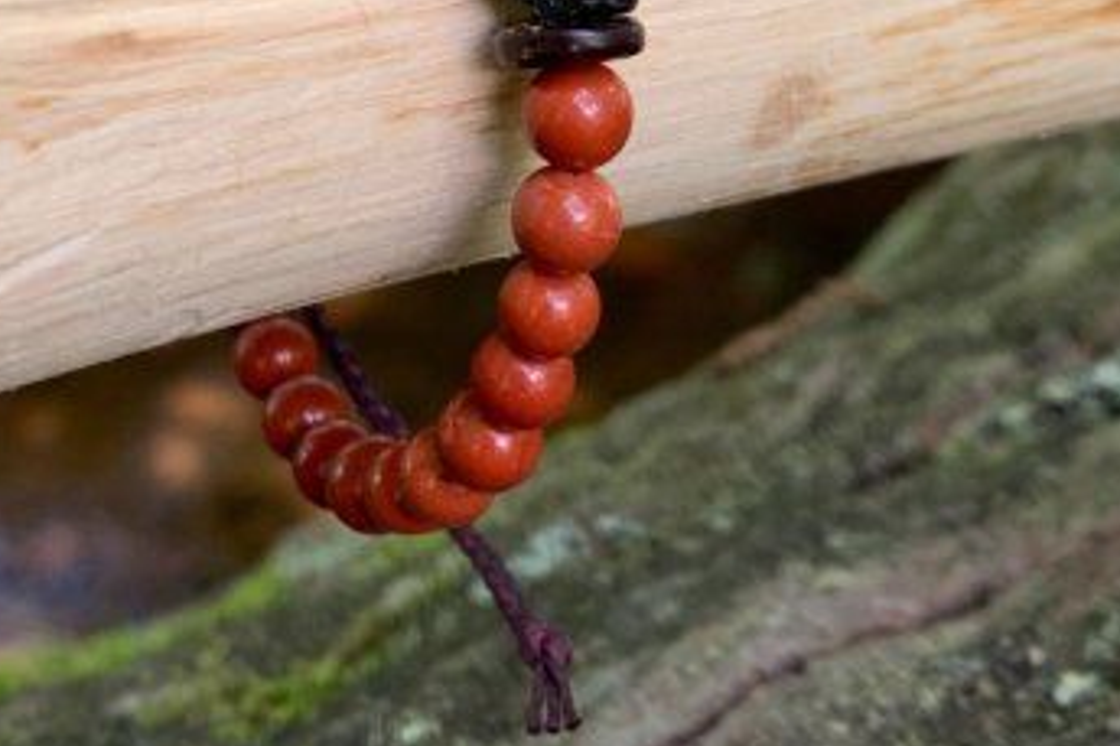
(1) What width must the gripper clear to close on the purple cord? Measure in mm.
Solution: 2 mm
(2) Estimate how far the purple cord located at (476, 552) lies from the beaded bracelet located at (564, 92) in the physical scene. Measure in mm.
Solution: 56 mm
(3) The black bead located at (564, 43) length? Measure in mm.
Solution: 11 mm
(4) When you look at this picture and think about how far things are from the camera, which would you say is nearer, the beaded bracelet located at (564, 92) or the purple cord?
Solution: The beaded bracelet
